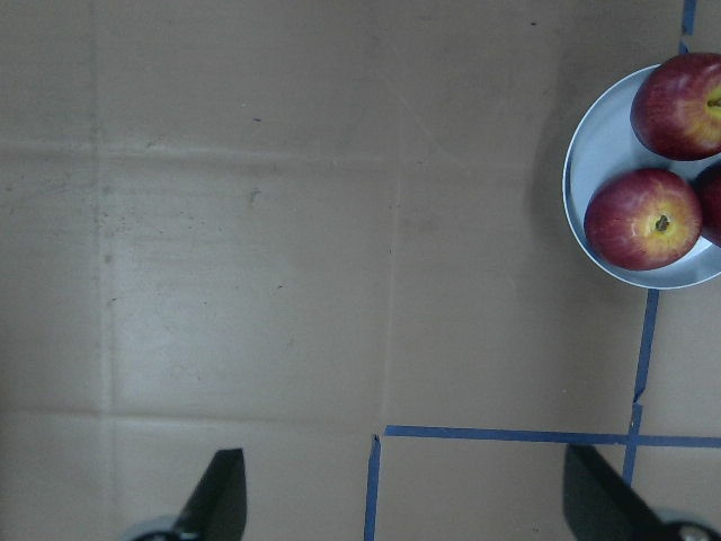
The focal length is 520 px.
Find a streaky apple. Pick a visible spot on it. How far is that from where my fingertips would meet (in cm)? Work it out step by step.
Where the fingertips would meet: at (402, 462), depth ≈ 16.0 cm
Streaky apple: at (642, 220), depth ≈ 38.3 cm
Forward = object depth - fingertip depth = 38.3 - 16.0 = 22.3 cm
Right of the fingertips ≈ 19.2 cm
Down from the fingertips ≈ -9.4 cm
Total distance = √(forward² + right² + down²) = √(22.3² + 19.2² + (-9.4)²) = 30.9 cm
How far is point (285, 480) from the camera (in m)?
0.483
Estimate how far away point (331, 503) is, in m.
0.487
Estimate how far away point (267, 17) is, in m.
0.421
